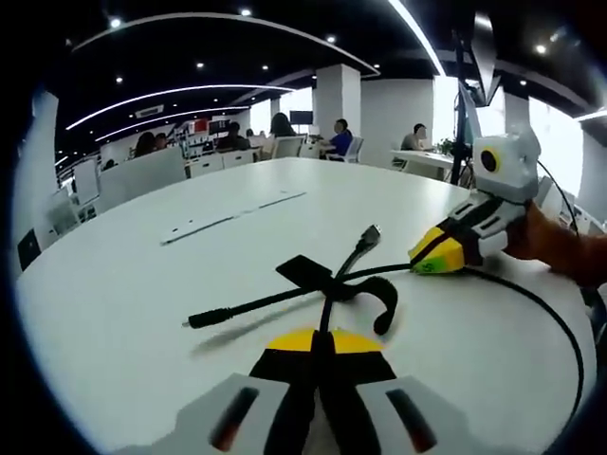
Question: For this image, determine the depth of the surface at (274,63). Reply in plain English.
Answer: Its depth is about 3.274 m.

Question: dist the surface at (335,164) to the surface at (243,273)? Reply in plain English.
Answer: It comes to 0.685 m.

Question: Is distance camera to the surface at (442,82) smaller than 2 m?
Answer: No.

Question: which of the surface at (243,273) and the surface at (363,313) does the camera see from farther away
Reply in plain English.
Answer: The surface at (243,273).

